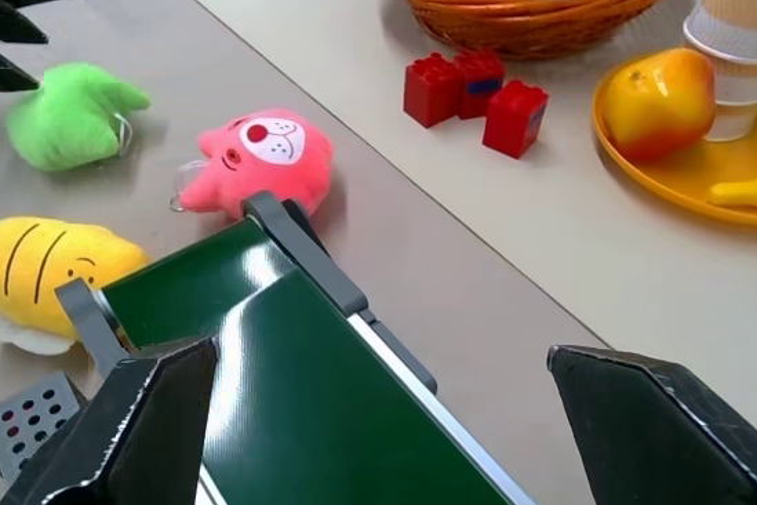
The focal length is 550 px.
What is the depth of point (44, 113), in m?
0.359
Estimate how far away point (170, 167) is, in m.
0.394
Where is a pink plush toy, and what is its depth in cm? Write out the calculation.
Position in the image: (268, 149)
Endpoints: (208, 163), (330, 163)
Apparent size = 330 − 208 = 122 px
True size ≈ 7.3 cm
Depth = focal length × true size / apparent size = 550 × 7.3 / 122 = 32.9 cm
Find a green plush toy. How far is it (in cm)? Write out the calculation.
Position in the image: (72, 124)
Endpoints: (44, 170), (101, 69)
Apparent size = √((101 − 44)² + (170 − 69)²) = 116 px
True size ≈ 8.2 cm
Depth = focal length × true size / apparent size = 550 × 8.2 / 116 = 38.9 cm
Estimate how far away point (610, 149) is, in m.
0.358
